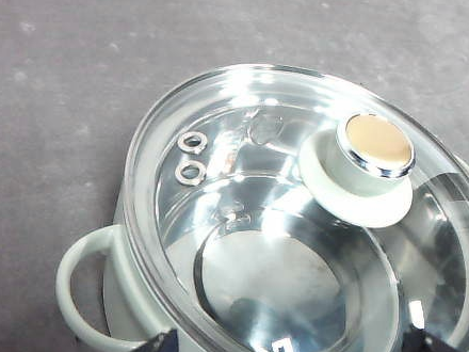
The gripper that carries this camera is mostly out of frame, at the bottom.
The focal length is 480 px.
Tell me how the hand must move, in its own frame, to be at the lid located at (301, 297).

right 0.8 centimetres; down 10.5 centimetres; forward 23.8 centimetres

